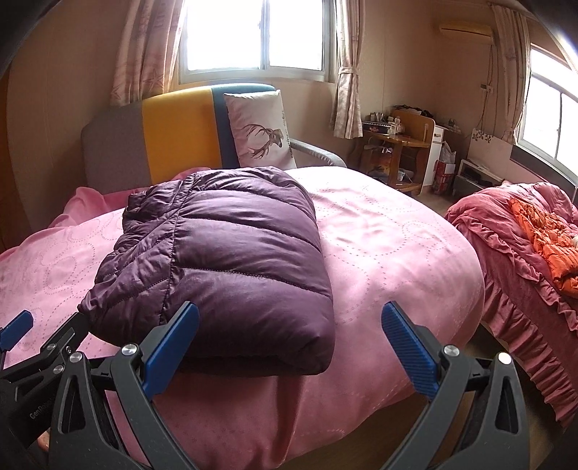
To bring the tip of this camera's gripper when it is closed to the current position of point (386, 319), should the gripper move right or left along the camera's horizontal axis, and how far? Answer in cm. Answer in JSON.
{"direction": "right", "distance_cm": 5.0}

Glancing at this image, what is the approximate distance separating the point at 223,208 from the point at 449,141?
2.943 meters

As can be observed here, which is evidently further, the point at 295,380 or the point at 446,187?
the point at 446,187

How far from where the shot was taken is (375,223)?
0.406 m

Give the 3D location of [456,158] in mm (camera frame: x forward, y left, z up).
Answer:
(1965, -1998, 1021)

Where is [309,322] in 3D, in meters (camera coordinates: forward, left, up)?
(0.154, -0.015, -0.057)

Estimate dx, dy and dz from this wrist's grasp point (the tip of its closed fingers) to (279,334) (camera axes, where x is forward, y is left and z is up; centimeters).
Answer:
(1.6, 0.7, -2.6)

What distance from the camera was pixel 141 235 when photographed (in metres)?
0.201

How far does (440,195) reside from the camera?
1996 mm

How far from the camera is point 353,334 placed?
0.227 metres

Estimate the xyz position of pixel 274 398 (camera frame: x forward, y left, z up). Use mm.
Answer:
(193, 15, -163)

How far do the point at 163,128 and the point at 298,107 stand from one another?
0.984m

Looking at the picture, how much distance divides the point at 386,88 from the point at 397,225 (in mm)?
2077

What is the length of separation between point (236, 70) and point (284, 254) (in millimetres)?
1566

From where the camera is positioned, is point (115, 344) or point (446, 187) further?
point (446, 187)

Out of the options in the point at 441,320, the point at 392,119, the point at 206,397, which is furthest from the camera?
the point at 392,119

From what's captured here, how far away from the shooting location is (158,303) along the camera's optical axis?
0.140 m

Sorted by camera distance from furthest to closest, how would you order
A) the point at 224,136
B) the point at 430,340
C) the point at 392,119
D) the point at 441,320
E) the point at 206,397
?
the point at 392,119
the point at 224,136
the point at 441,320
the point at 206,397
the point at 430,340

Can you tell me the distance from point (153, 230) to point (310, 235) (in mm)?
172

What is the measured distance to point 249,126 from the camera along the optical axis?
38.69 inches

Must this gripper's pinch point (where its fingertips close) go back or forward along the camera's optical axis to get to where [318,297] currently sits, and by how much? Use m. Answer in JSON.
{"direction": "forward", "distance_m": 0.050}

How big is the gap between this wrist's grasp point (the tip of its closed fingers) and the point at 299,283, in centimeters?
5.3

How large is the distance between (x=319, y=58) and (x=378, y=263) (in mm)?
1863

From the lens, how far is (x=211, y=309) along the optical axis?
0.476 feet

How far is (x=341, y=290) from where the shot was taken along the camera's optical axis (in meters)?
0.268

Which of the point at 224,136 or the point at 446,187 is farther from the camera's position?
the point at 446,187

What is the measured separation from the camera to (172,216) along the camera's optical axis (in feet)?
0.728
